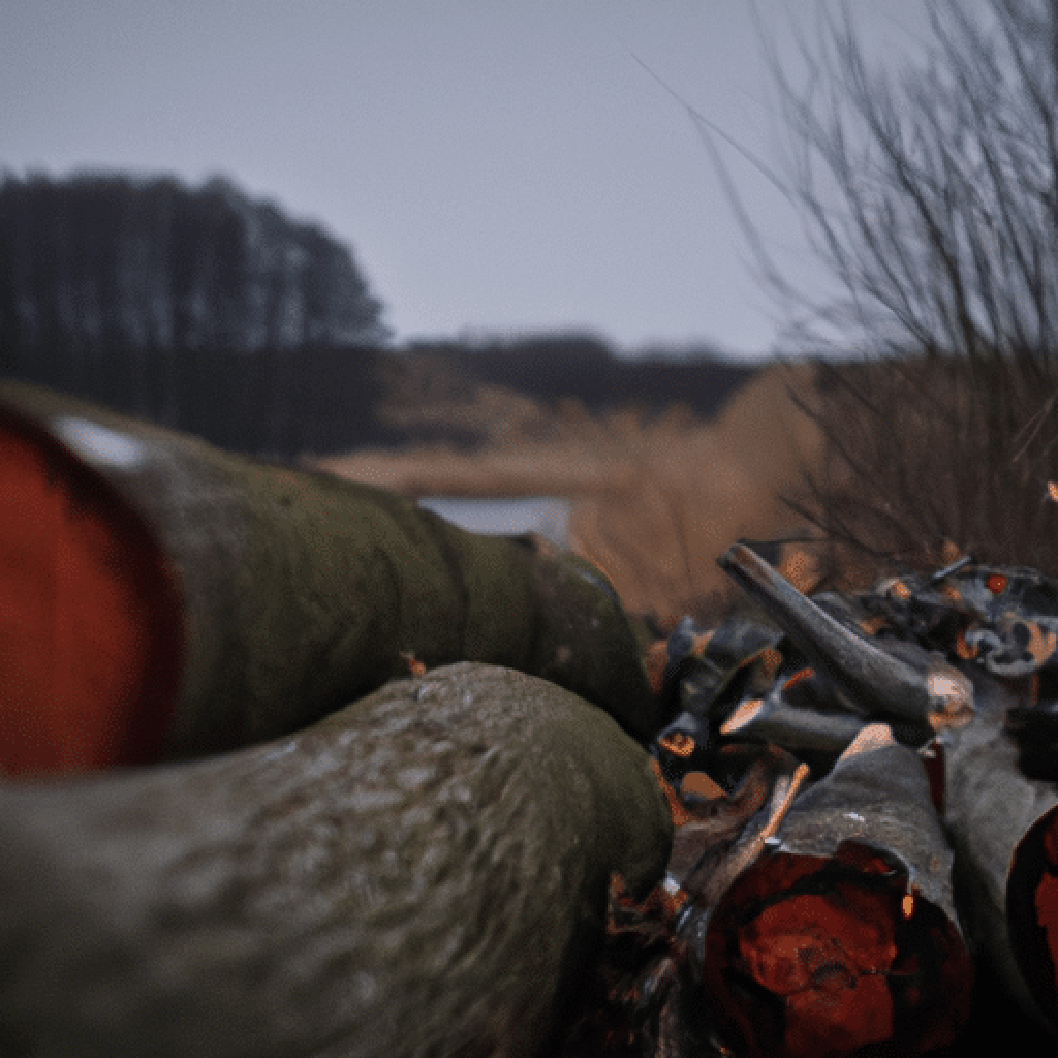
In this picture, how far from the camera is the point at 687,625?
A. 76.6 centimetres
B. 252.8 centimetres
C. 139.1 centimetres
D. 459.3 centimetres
B. 252.8 centimetres
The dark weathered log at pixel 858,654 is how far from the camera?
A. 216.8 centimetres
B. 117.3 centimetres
A. 216.8 centimetres
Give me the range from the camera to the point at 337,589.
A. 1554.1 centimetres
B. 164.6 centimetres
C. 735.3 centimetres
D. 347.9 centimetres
B. 164.6 centimetres
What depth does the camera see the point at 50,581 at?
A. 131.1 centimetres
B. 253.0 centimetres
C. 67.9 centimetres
A. 131.1 centimetres
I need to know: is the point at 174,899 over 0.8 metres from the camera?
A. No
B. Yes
B. Yes
